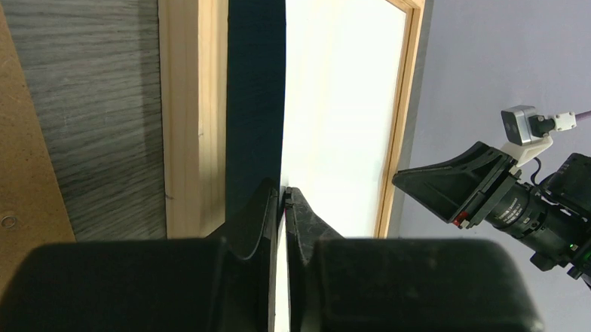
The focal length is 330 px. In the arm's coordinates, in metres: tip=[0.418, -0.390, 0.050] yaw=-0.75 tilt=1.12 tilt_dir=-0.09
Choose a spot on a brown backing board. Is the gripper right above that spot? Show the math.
Brown backing board: pixel (15, 192)
Where the gripper would land: (229, 178)
Error right in the image ≈ -0.085 m
Error up in the image ≈ 0.024 m (measured in the arm's xy plane; from this camera angle, the point appears below the landing spot)
Image right, in the arm's axes = (cos(yaw), sin(yaw)) = (cos(-0.75), sin(-0.75)) = (0.732, -0.682)
Image up, in the arm's axes = (-sin(yaw), cos(yaw)) = (0.682, 0.732)
Move = error right × image right + error up × image up = -0.085 × (0.732, -0.682) + 0.024 × (0.682, 0.732) = (-0.046, 0.076) m
Goal = tip + move = (0.418, -0.390) + (-0.046, 0.076) = (0.372, -0.314) m
Distance to move = √((-0.046)² + 0.076²) = 0.089 m
Lined up (within 0.02 m)? 0.089 ≥ 0.02, so no
